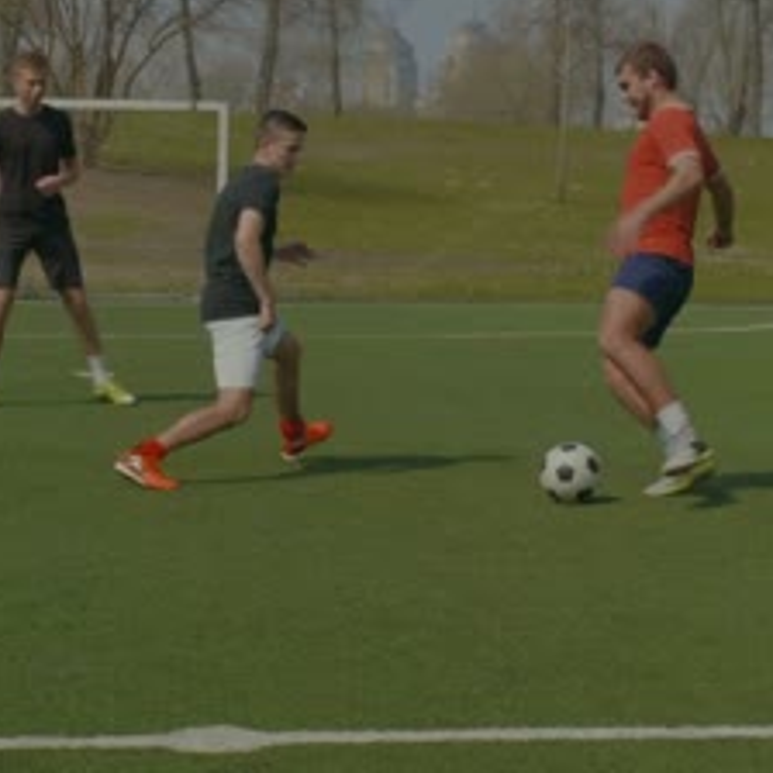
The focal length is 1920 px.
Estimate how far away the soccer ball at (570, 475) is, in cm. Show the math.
Edges: (539, 472), (601, 472)
Real size ≈ 26.7 cm
Size in pixels = 601 - 539 = 62 px
Depth = focal length · real size / size in pixels = 1920 · 26.7 / 62 = 826.8 cm
